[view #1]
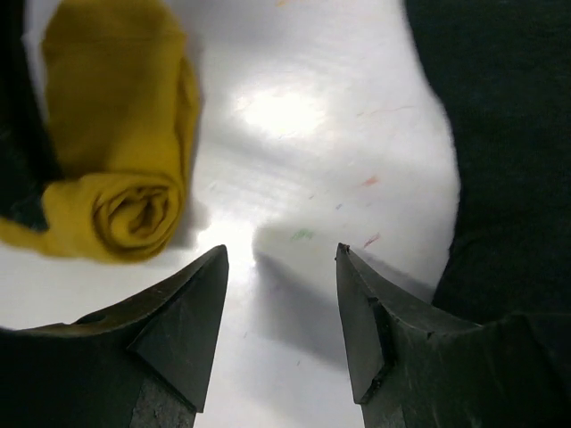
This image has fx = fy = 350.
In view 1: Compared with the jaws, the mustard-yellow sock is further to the left in the image.
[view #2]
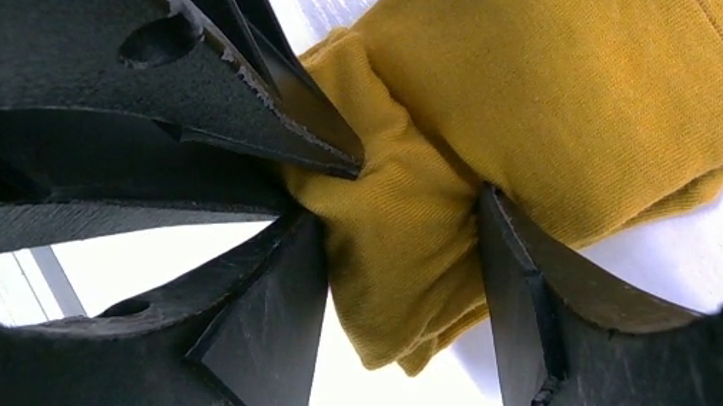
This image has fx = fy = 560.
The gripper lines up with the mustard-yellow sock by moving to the right.
